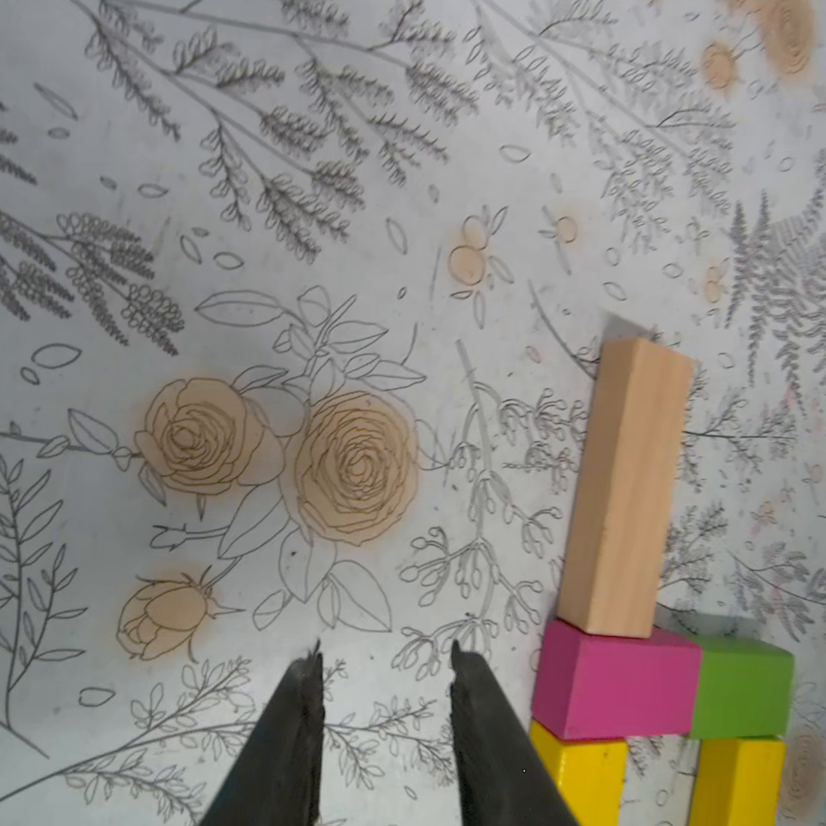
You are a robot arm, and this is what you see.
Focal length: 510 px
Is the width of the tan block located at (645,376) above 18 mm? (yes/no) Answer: yes
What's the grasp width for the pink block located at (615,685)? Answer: about 30 mm
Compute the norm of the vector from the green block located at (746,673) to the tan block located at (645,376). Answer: about 118 mm
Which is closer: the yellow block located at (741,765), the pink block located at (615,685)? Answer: the pink block
